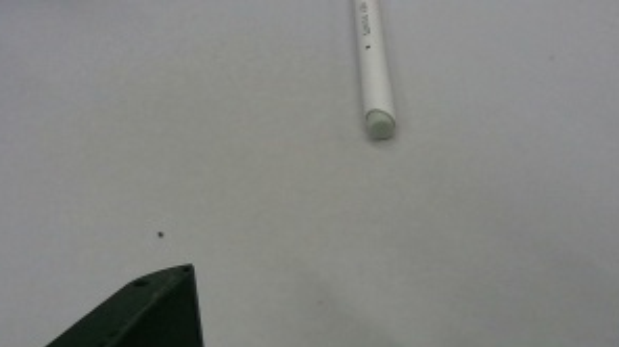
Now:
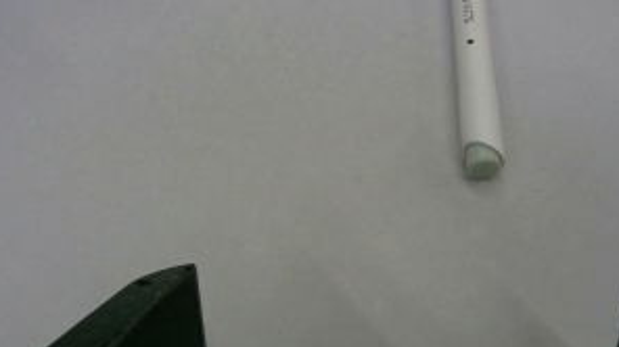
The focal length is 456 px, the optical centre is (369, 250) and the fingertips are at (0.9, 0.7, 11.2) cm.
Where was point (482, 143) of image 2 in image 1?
[378, 109]
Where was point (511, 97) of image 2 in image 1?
[402, 85]
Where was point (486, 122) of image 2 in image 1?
[380, 96]
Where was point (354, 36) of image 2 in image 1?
[282, 53]
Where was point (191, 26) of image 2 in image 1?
[152, 52]
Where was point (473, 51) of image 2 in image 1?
[370, 52]
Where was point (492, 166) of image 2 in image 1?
[386, 126]
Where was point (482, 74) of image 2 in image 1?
[377, 66]
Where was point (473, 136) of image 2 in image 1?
[372, 106]
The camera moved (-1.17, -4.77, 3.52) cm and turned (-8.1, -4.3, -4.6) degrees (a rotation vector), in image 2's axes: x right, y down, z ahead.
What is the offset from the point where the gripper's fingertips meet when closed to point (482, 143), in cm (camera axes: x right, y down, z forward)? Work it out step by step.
Match in image 1: (378, 109)
Lens distortion: small
With the camera's turn undone = (378, 109) rotated by (8.1, 4.3, 4.6) degrees = (429, 36)
Parallax in y = 36 − 143 = -107 px
Pixels from centre = 36 − 250 = -214 px
Depth = (focal length × move down − pixels from centre × move ahead) / parallax = (456 × (-4.77) − (-214) × 3.52) / (-107) = (-2175.12 − (-753.28)) / (-107) = -1421.84 / (-107) = 13.3 cm
Right of the camera = (x − centre x) × depth / focal length = (482 − 369) × 13.3 / 456 = 3.3 cm
Down from the camera = (y − centre y) × depth / focal length = (143 − 250) × 13.3 / 456 = -3.1 cm
Offset = (right, down, depth) − fingertips = (3.3, -3.1, 13.3) − (0.9, 0.7, 11.2) = (2.4, -3.8, 2.1) cm
Would the fingertips close on that exact spot? no
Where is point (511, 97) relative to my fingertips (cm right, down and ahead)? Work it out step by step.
Match in image 1: (402, 85)
Lens distortion: small
With the camera's turn undone = (402, 85) rotated by (8.1, 4.3, 4.6) degrees = (457, 11)
Parallax in y = 11 − 97 = -86 px
Pixels from centre = 11 − 250 = -239 px
Depth = (focal length × move down − pixels from centre × move ahead) / parallax = (456 × (-4.77) − (-239) × 3.52) / (-86) = (-2175.12 − (-841.28)) / (-86) = -1333.84 / (-86) = 15.5 cm
Right of the camera = (x − centre x) × depth / focal length = (511 − 369) × 15.5 / 456 = 4.8 cm
Down from the camera = (y − centre y) × depth / focal length = (97 − 250) × 15.5 / 456 = -5.2 cm
Offset = (right, down, depth) − fingertips = (4.8, -5.2, 15.5) − (0.9, 0.7, 11.2) = (3.9, -5.9, 4.3) cm
Would the fingertips close on that exact spot? no
